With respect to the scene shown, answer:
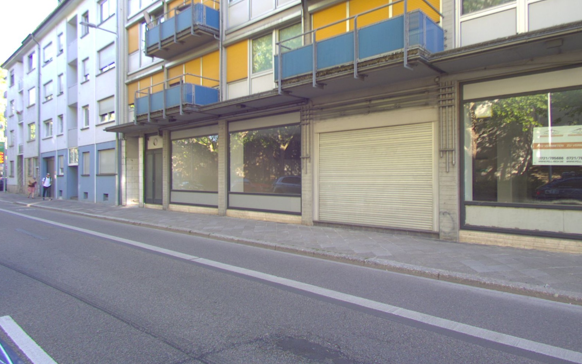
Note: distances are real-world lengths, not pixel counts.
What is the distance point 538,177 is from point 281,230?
15.4 meters

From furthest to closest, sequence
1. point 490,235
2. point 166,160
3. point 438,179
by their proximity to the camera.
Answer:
point 166,160, point 438,179, point 490,235

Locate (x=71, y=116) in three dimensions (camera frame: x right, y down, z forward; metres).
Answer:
(-14.91, -4.33, 24.90)

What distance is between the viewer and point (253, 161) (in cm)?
1942

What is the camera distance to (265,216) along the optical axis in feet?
38.7

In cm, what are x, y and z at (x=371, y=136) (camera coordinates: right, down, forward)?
(203, -111, 922)

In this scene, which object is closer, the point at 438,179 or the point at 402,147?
the point at 438,179

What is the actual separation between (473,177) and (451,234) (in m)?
1.39

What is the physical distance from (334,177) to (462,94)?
3778 millimetres

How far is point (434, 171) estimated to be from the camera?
8.17 m

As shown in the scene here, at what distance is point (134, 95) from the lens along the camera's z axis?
17969 mm

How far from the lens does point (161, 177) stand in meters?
16.4

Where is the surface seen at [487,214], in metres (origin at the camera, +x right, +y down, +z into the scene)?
(4.03, 0.64, 7.48)

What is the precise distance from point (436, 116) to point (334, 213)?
11.9ft

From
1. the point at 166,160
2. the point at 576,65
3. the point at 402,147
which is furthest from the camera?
the point at 166,160

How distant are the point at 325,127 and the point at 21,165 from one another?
3563 cm

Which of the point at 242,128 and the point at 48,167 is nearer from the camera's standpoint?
the point at 242,128

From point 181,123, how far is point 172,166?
200cm

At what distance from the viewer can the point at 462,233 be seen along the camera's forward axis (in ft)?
25.4

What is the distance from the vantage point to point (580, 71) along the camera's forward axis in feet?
20.9

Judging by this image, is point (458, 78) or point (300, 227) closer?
point (458, 78)

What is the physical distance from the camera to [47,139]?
90.8 feet

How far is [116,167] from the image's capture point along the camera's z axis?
731 inches
